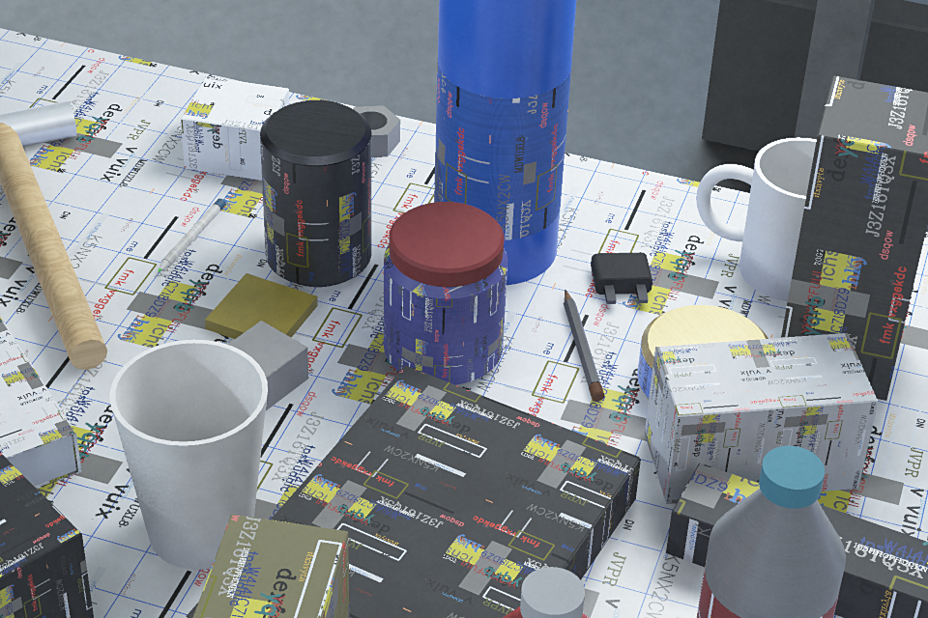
(1) Work out how far the bottle located at (775, 547) is from the camera's viewpoint. Tell me briefly.
Solution: Roughly 94 cm.
(2) How far is pixel (650, 256) located from the plug located at (622, 275)? Tell me briefly.
Solution: The distance is about 5 cm.
(3) Need to know the nearer one: the box located at (228, 126) or the jar located at (445, 292). Tell me briefly.
Solution: The jar is the nearer one.
(4) What's the camera depth reading for the plug located at (622, 275)? Tell me briefly.
Solution: 132 cm, roughly.
(5) What depth would a depth sensor at the camera report for pixel (54, 244)? Tell me briefly.
Solution: It's about 131 cm away.
